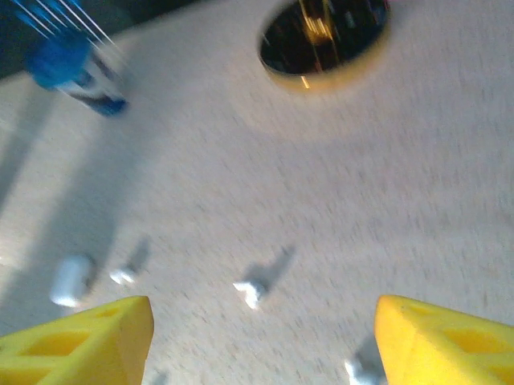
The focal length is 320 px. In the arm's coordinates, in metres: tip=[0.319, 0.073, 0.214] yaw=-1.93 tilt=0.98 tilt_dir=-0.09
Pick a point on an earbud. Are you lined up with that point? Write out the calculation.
Earbud: at (250, 290)
Going straight down, the gripper lands at: (349, 337)
Offset right in the image ≈ -0.082 m
Offset up in the image ≈ 0.041 m
Image right, in the arm's axes = (cos(yaw), sin(yaw)) = (cos(-1.93), sin(-1.93)) = (-0.352, -0.936)
Image up, in the arm's axes = (-sin(yaw), cos(yaw)) = (0.936, -0.352)
Move = offset right × image right + offset up × image up = -0.082 × (-0.352, -0.936) + 0.041 × (0.936, -0.352) = (0.067, 0.062) m
Target = tip + move = (0.319, 0.073) + (0.067, 0.062) = (0.386, 0.135) m
Length of the move = √(0.067² + 0.062²) = 0.091 m
Lined up (within 0.02 m)? 0.091 ≥ 0.02, so no
